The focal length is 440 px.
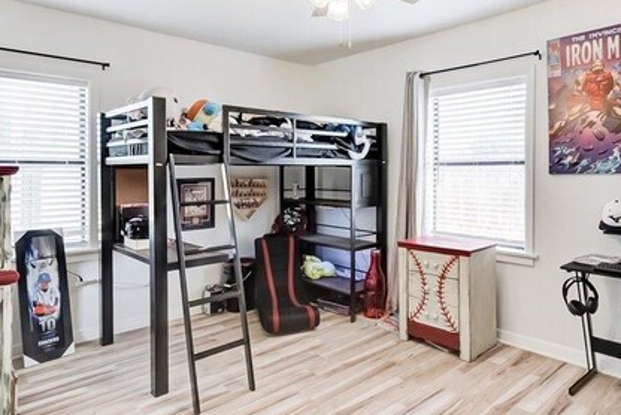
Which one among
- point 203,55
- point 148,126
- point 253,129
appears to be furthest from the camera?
point 203,55

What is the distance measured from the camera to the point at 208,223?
4.40 meters

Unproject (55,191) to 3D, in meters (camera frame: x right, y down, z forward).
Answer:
(-1.99, -0.14, 3.70)

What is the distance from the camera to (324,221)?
16.0 feet

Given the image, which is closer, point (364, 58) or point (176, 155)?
point (176, 155)

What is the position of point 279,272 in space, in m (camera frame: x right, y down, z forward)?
(-0.26, 0.59, 4.15)

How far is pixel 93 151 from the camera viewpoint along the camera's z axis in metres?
3.80

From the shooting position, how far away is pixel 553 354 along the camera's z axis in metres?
3.13

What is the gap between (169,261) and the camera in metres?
2.91

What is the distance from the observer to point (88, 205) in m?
3.81

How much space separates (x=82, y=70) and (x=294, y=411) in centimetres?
305

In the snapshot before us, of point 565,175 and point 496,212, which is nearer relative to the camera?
point 565,175

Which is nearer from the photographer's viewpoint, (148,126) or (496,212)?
(148,126)

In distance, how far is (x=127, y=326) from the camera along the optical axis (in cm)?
405

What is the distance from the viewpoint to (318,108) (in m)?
5.00

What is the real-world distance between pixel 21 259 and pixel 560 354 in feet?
12.9

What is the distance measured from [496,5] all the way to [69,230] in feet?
12.5

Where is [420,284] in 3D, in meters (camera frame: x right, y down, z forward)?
(0.89, 0.61, 3.47)

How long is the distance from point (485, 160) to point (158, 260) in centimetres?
261

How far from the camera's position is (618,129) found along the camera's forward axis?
105 inches

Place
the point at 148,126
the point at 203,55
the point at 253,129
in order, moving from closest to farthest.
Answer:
the point at 148,126 → the point at 253,129 → the point at 203,55

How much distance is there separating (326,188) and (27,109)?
272cm

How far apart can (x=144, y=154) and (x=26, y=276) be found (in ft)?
4.23
